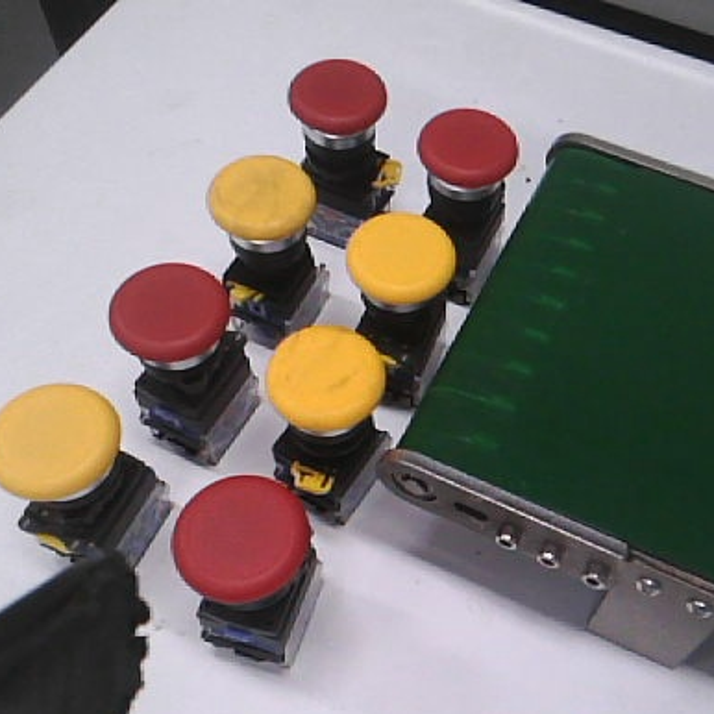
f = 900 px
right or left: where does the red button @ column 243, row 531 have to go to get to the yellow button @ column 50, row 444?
Left

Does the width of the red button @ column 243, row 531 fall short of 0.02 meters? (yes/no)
No

